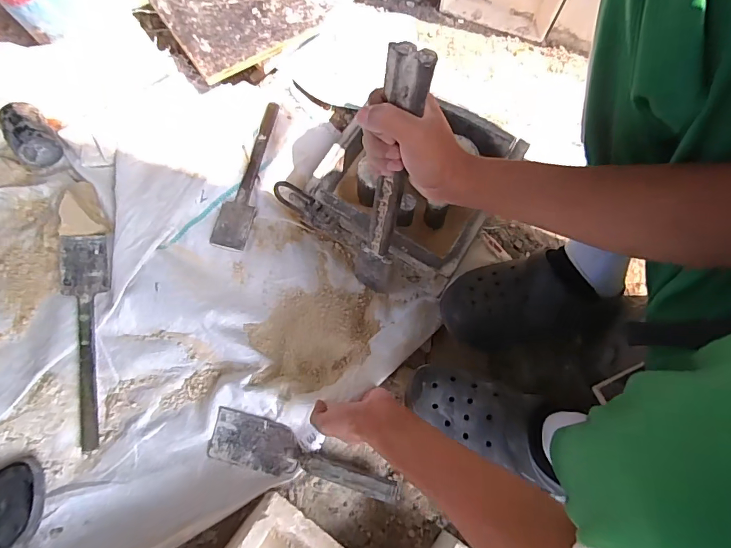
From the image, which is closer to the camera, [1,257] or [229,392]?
[229,392]

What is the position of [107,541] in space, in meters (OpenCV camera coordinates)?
(-0.342, 0.355, 0.537)

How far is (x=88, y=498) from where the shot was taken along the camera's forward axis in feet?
1.809

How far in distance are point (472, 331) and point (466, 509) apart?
250 millimetres

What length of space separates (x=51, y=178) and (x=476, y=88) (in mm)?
755

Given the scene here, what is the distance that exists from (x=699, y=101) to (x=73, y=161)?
0.837 meters

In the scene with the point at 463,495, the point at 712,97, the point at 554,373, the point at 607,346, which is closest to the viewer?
the point at 712,97

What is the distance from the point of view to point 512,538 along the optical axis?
32.2 centimetres

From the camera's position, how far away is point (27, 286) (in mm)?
639

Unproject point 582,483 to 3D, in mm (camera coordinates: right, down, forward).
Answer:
(116, 112, 216)

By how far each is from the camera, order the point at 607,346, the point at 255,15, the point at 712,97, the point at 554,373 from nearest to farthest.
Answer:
the point at 712,97
the point at 607,346
the point at 554,373
the point at 255,15

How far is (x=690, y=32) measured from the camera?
0.272 metres

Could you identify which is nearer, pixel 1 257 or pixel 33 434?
pixel 33 434

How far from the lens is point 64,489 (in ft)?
1.830

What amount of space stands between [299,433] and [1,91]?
29.06 inches

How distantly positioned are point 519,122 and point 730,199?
19.12 inches

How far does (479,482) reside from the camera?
14.52 inches

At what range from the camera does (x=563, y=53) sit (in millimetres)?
746

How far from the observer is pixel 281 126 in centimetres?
72.7

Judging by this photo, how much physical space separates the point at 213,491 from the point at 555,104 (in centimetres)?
83.8

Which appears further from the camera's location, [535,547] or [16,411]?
[16,411]

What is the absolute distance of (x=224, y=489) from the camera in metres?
0.564

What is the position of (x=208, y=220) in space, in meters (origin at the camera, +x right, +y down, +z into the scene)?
(-0.261, -0.089, 0.675)
